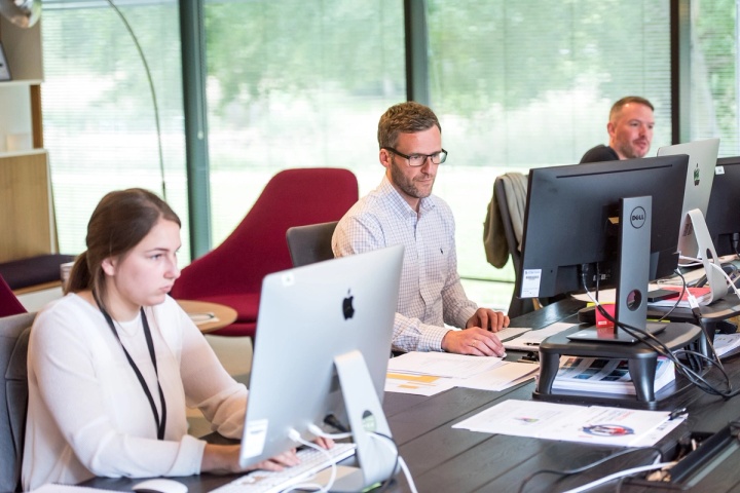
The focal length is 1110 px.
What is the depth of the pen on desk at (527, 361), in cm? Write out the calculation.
Edges: (517, 360), (539, 362)
Actual span ≈ 5.5 cm
Apparent span = sqrt((539 - 517)^2 + (362 - 360)^2) = 22 px
Depth = focal length * actual span / apparent span = 1110 * 5.5 / 22 = 277.5 cm
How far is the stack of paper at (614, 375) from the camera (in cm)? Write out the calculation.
Edges: (555, 376), (675, 375)
Actual span ≈ 26.0 cm
Apparent span = sqrt((675 - 555)^2 + (376 - 375)^2) = 120 px
Depth = focal length * actual span / apparent span = 1110 * 26.0 / 120 = 240.5 cm
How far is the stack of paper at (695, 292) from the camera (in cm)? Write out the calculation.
Edges: (648, 302), (708, 304)
Actual span ≈ 15.9 cm
Apparent span = sqrt((708 - 648)^2 + (304 - 302)^2) = 60 px
Depth = focal length * actual span / apparent span = 1110 * 15.9 / 60 = 294.1 cm
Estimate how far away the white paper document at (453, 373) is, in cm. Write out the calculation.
Edges: (387, 373), (538, 373)
Actual span ≈ 35.8 cm
Apparent span = 538 - 387 = 151 px
Depth = focal length * actual span / apparent span = 1110 * 35.8 / 151 = 263.2 cm
